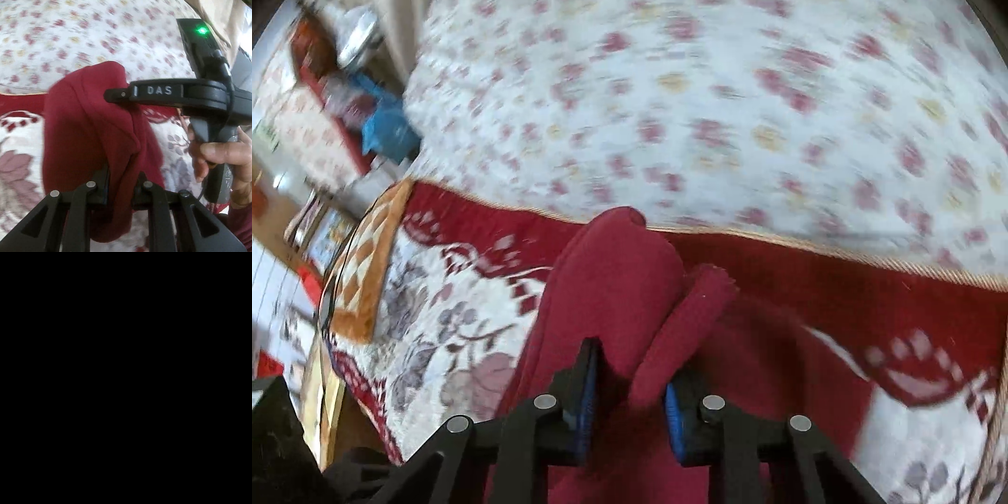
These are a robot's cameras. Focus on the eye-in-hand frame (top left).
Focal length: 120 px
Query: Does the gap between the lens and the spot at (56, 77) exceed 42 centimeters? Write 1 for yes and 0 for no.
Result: 0
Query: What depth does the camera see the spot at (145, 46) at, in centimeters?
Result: Approximately 37.1 centimeters.
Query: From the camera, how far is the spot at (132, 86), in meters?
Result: 0.085 meters from the camera.
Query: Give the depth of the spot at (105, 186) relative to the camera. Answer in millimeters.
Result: Depth: 75 millimeters.
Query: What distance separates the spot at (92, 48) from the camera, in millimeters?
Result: 294 millimeters or so.
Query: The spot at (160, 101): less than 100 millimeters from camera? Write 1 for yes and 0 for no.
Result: 1
